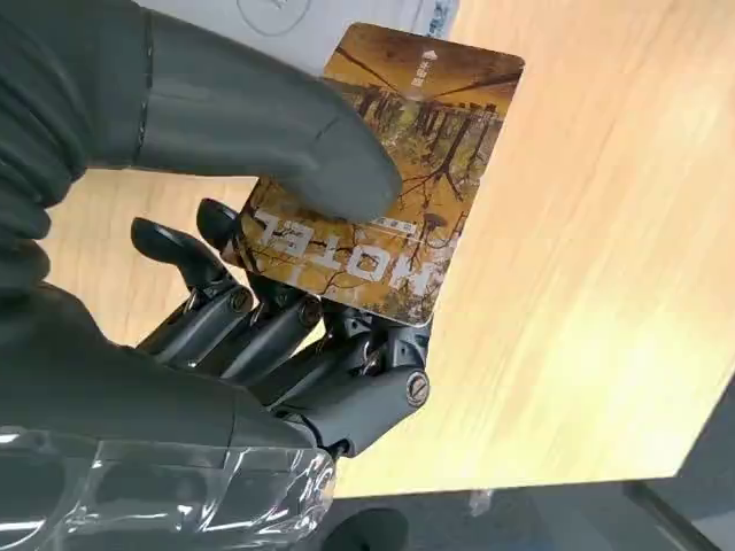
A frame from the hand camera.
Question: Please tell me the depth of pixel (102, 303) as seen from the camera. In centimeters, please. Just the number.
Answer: 21.7

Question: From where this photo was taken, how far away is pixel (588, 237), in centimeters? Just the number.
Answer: 30.7

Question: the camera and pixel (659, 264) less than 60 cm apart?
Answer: yep

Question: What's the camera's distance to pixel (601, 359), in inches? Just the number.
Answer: 14.1

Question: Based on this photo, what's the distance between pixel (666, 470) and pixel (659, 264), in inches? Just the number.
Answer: 9.5

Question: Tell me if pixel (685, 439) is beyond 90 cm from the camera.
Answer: nope

